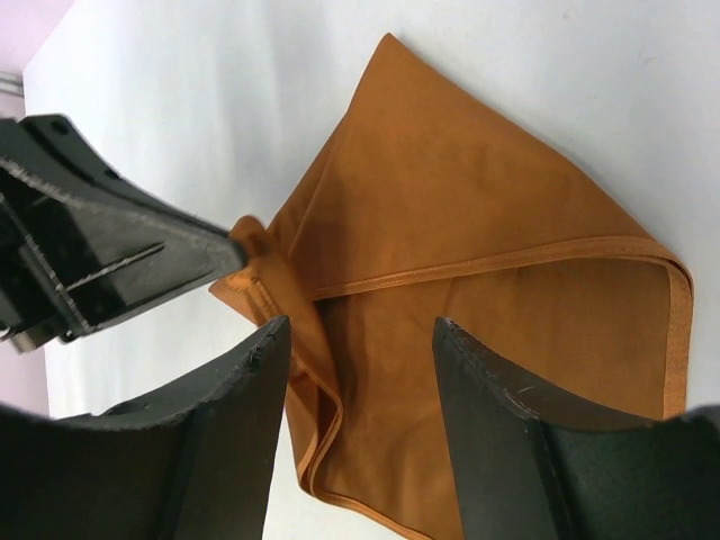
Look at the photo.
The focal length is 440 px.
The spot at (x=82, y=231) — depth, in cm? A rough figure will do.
It's roughly 20 centimetres from the lens.
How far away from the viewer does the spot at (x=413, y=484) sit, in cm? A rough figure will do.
Somewhere near 28 centimetres.
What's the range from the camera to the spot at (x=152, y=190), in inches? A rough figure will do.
I'd say 20 inches.
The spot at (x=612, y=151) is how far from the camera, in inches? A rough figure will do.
I'd say 8 inches.
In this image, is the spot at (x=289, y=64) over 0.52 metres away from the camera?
Nope.
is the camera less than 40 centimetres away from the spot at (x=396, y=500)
Yep.
